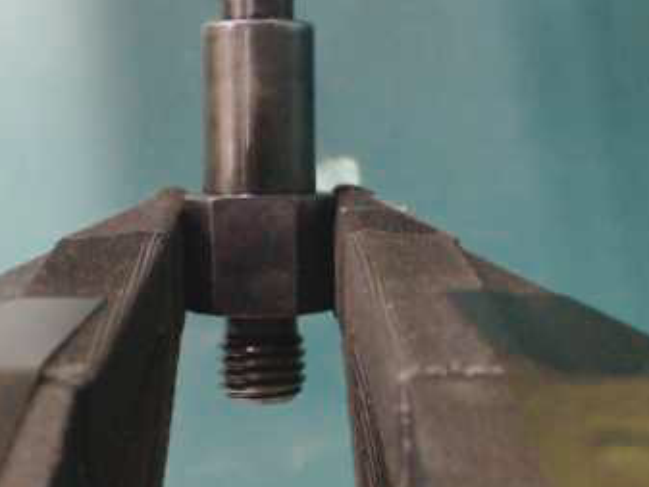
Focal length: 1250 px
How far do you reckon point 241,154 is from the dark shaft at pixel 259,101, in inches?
0.3 in

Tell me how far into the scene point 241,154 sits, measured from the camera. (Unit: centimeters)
15.1 cm

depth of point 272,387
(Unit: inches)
6.1 in

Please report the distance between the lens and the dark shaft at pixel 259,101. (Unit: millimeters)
151 mm

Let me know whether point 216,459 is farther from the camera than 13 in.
Nope

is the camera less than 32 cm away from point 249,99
Yep

